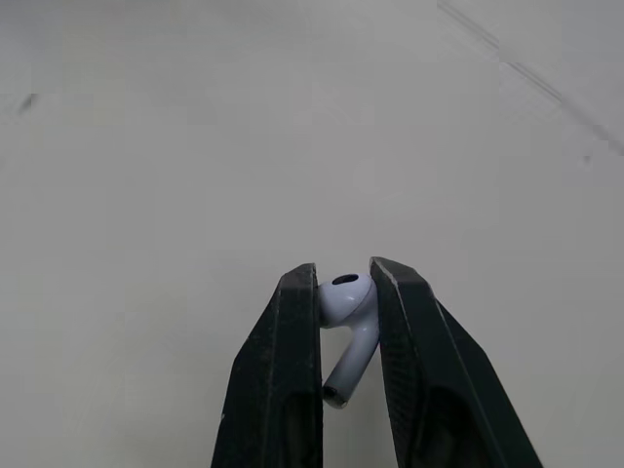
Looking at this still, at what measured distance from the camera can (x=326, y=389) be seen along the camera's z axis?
0.263ft

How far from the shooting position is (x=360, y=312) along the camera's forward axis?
87 millimetres

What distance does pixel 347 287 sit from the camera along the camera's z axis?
89 mm

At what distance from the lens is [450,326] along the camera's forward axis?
0.225 ft

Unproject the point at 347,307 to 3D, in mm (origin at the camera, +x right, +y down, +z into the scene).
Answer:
(8, 16, 87)

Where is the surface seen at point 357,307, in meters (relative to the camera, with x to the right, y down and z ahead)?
(0.010, 0.016, 0.087)

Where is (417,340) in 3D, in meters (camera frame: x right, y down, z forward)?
(0.018, 0.018, 0.065)

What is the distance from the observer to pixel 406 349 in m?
0.07

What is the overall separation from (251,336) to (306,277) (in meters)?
0.02

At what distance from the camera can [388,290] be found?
0.08 m

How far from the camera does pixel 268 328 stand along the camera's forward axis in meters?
0.07

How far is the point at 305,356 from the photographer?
6.4cm

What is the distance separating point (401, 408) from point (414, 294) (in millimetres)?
21

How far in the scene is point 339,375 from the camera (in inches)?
3.23
